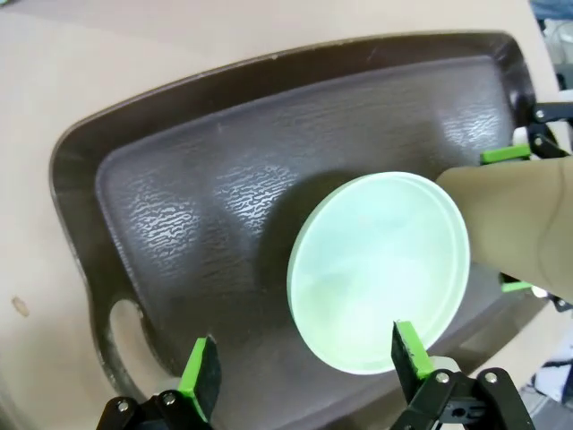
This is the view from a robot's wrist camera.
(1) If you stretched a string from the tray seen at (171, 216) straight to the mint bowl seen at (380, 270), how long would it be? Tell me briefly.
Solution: Just about 13.2 centimetres.
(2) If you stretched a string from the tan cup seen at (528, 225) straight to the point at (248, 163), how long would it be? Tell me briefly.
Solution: Just about 16.5 centimetres.
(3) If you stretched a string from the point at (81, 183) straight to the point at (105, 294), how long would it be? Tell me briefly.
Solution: Just about 6.4 centimetres.
